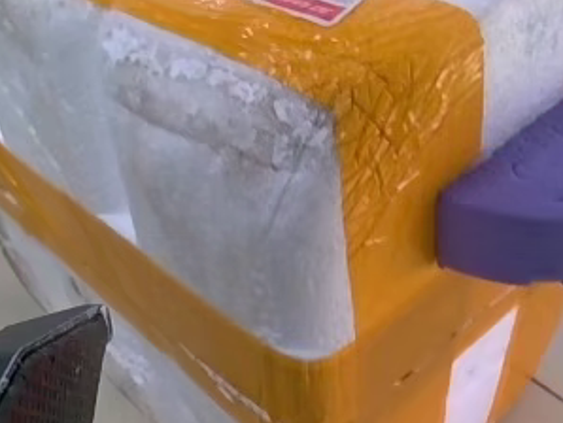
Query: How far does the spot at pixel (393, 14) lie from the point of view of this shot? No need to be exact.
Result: I'd say 15 cm.
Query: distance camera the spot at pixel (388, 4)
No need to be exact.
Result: The spot at pixel (388, 4) sits about 15 cm away.
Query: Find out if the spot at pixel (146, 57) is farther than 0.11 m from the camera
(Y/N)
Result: Y
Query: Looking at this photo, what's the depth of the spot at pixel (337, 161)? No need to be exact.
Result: About 13 cm from the camera.
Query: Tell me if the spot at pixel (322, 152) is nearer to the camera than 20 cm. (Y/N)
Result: Y
